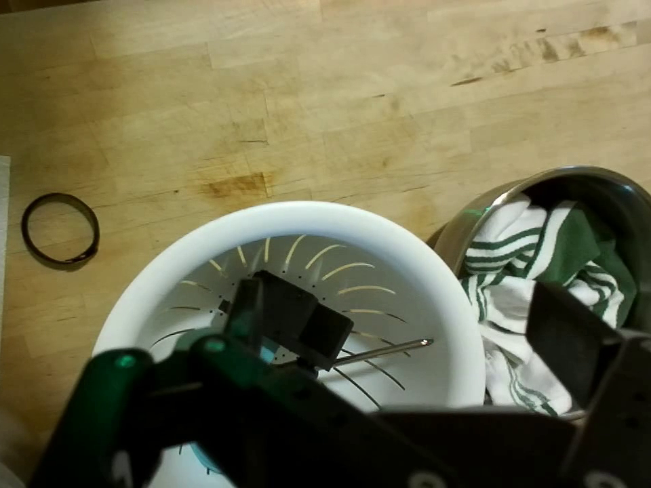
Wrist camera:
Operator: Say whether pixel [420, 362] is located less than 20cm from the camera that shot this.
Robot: No.
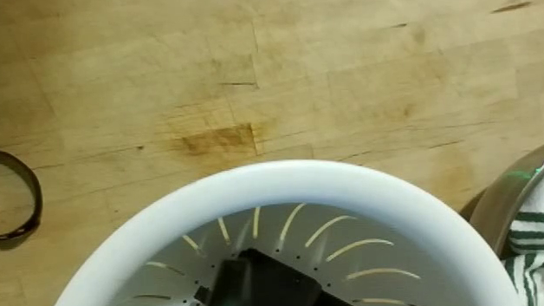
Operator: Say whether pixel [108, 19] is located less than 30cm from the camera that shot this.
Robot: No.
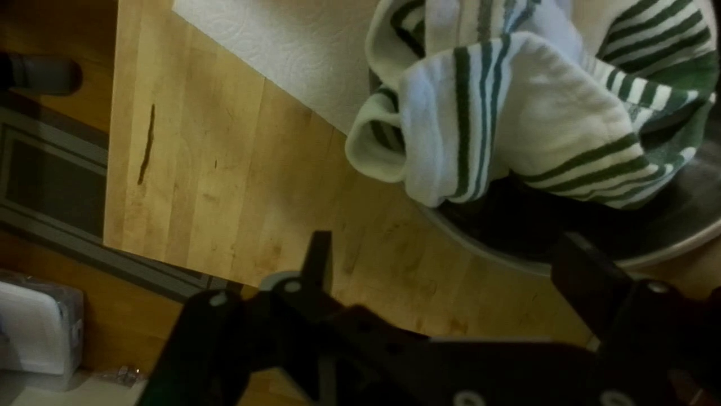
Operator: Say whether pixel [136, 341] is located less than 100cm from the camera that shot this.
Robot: No.
